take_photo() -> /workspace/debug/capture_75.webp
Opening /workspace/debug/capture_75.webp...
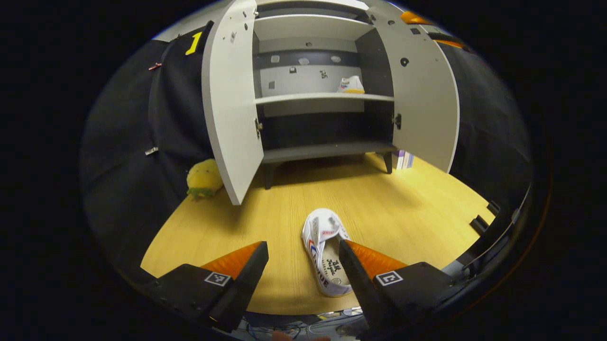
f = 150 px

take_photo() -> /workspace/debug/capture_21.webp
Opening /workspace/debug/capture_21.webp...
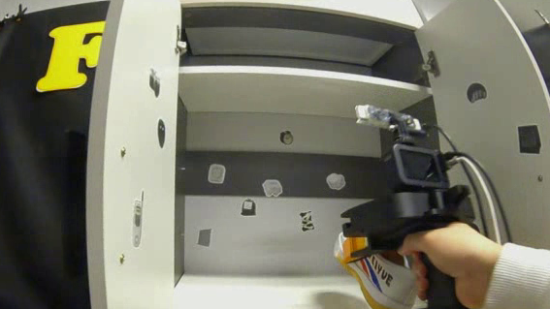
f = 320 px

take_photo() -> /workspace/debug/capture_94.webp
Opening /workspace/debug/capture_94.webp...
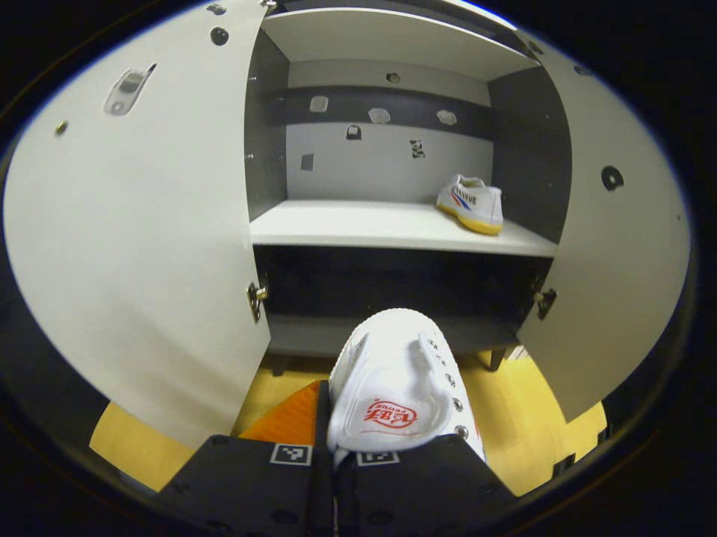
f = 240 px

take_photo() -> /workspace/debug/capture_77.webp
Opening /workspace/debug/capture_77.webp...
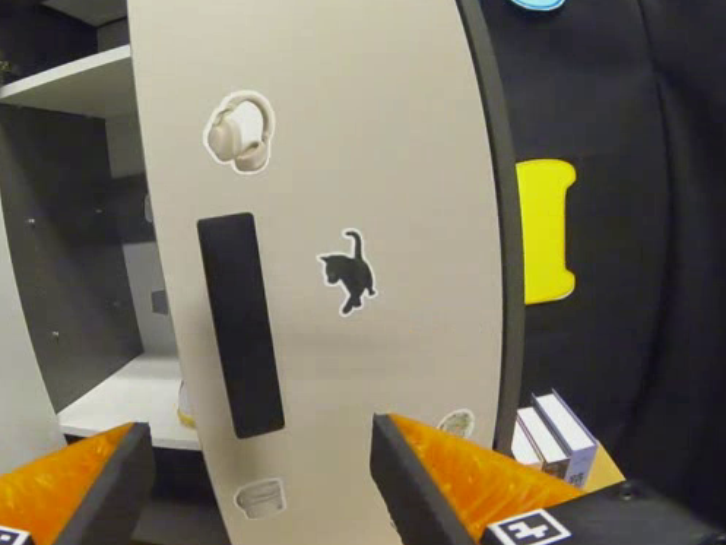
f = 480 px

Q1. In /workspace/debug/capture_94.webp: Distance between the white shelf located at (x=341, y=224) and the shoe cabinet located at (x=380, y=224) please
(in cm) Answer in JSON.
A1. {"result_cm": 5.4}

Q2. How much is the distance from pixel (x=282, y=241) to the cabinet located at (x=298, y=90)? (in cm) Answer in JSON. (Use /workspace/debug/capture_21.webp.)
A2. {"result_cm": 39.4}

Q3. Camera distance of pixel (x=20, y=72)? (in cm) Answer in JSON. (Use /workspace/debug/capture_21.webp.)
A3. {"result_cm": 78.8}

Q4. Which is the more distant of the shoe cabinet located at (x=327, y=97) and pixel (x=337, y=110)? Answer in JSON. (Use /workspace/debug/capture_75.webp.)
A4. {"result": "pixel (x=337, y=110)"}

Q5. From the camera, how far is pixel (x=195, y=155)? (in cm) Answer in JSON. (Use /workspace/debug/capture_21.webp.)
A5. {"result_cm": 71.7}

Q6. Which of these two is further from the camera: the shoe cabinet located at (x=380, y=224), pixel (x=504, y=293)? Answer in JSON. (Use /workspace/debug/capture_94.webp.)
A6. {"result": "pixel (x=504, y=293)"}

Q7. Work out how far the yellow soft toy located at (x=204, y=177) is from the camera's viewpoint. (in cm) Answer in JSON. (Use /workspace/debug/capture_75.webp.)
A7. {"result_cm": 46.4}

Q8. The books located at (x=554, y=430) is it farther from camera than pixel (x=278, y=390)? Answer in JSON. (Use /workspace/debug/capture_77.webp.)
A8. {"result": true}

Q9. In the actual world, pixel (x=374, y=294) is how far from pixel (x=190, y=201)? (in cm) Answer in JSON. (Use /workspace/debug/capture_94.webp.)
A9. {"result_cm": 40.8}

